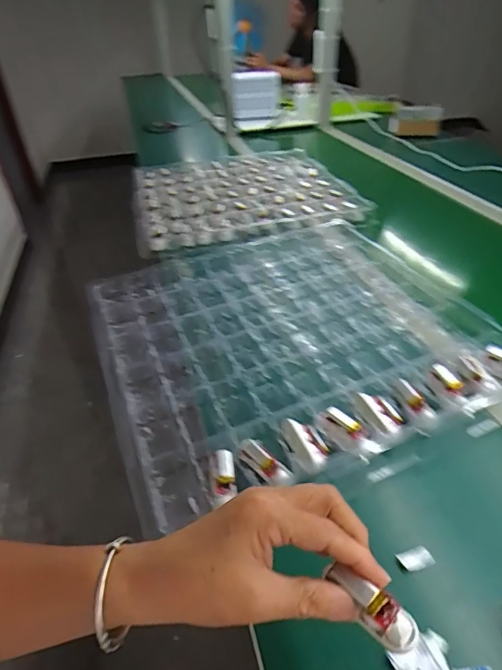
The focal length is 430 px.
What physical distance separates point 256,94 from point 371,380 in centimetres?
133.5

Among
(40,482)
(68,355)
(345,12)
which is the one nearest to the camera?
(40,482)

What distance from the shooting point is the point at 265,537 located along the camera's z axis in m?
0.244

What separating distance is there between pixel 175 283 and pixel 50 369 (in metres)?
1.101

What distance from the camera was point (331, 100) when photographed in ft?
5.015

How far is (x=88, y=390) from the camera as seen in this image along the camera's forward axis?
154.7cm

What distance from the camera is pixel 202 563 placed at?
0.241 metres

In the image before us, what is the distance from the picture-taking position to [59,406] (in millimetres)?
1551

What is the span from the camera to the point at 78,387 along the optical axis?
1.557 meters

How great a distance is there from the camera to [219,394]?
19.64 inches

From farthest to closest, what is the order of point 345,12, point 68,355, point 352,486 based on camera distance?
point 345,12 > point 68,355 > point 352,486

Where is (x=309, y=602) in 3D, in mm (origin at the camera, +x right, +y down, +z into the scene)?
(33, 150, 240)

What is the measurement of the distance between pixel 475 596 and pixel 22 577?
0.325 meters

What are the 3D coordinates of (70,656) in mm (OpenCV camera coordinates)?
(-392, 698, 927)

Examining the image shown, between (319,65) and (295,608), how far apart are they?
156.1cm

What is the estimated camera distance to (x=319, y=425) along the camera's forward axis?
1.447ft

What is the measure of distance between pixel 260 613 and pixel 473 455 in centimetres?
28.1

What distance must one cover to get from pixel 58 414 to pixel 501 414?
4.820 feet

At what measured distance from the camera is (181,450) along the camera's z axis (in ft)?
1.355

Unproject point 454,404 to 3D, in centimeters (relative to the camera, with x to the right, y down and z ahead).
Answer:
(21.2, 7.3, 44.5)

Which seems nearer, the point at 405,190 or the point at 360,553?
the point at 360,553

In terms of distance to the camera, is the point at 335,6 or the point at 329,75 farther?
the point at 329,75

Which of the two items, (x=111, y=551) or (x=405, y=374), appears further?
(x=405, y=374)
